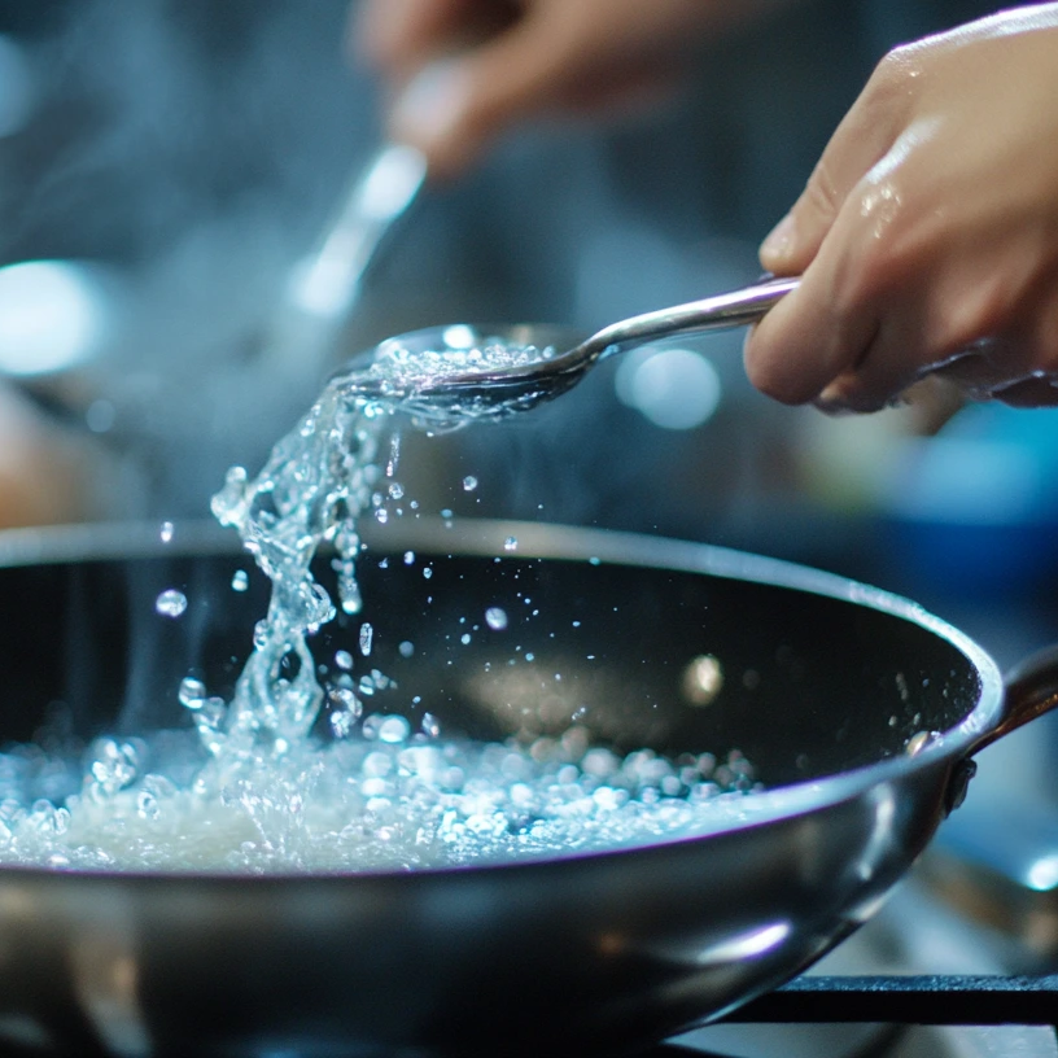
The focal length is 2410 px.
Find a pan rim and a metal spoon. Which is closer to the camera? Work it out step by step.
Pan rim: at (217, 542), depth: about 51.6 cm
Metal spoon: at (536, 371), depth: about 41.9 cm
Depths: 41.9 < 51.6
Answer: metal spoon
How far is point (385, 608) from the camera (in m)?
0.51
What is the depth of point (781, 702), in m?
0.47
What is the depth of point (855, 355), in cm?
38.7
